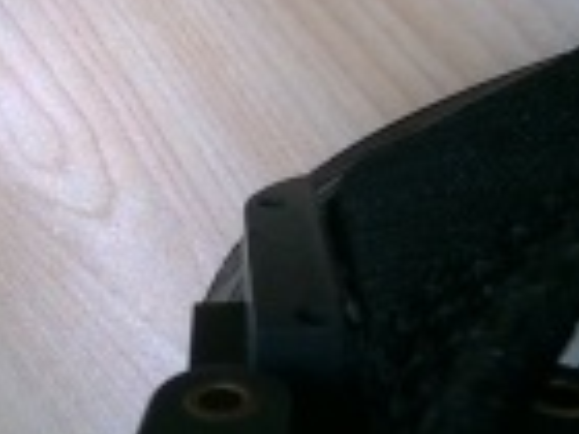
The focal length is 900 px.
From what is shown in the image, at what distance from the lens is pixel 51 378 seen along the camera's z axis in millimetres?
186

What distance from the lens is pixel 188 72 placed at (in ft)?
0.590

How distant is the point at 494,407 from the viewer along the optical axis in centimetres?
7.2

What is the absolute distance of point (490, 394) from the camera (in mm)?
72

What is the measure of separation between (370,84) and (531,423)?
111mm

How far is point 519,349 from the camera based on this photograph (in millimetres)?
74

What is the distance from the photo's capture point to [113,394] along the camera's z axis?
184 millimetres

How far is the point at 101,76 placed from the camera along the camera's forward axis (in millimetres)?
182

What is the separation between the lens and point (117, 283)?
183 mm

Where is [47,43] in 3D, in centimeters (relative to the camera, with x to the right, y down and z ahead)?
(-5.0, -3.6, 18.3)

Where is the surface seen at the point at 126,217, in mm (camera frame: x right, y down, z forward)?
(-33, 0, 182)

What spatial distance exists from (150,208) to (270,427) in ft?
0.379

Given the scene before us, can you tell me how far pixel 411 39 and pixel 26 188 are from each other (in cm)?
8.4

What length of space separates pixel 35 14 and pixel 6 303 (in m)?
0.061

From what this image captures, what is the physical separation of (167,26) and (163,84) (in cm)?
1.2

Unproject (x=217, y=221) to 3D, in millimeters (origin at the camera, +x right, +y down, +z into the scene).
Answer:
(-15, 1, 180)

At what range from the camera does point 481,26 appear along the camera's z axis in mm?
172
